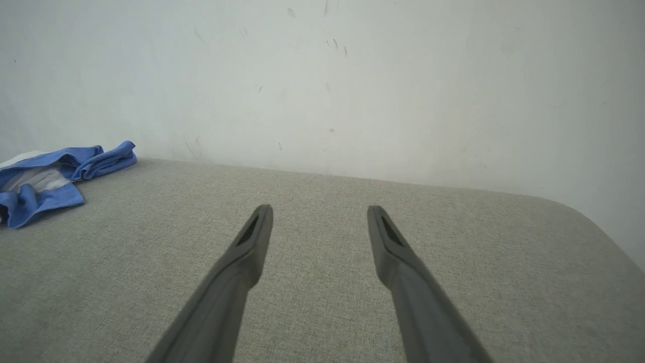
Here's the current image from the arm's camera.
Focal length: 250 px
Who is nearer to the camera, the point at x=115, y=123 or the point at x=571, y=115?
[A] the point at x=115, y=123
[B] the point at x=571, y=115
B
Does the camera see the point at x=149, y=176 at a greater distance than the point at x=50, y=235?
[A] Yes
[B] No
A
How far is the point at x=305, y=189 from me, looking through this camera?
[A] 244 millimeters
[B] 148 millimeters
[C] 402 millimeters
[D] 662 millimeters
C
